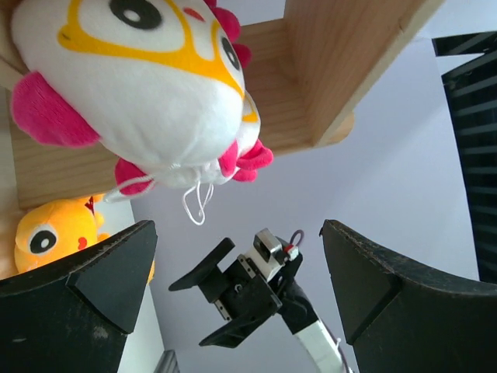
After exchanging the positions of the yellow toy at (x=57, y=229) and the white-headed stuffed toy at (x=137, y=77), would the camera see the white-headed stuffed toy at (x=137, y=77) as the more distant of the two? Yes.
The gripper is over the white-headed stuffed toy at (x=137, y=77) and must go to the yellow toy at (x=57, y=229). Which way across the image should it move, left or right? Left.
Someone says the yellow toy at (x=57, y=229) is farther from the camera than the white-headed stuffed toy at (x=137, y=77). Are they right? Yes.
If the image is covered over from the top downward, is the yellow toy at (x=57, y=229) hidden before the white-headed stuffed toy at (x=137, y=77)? No.
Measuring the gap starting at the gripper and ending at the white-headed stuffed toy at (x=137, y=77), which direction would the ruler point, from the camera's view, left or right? Left.
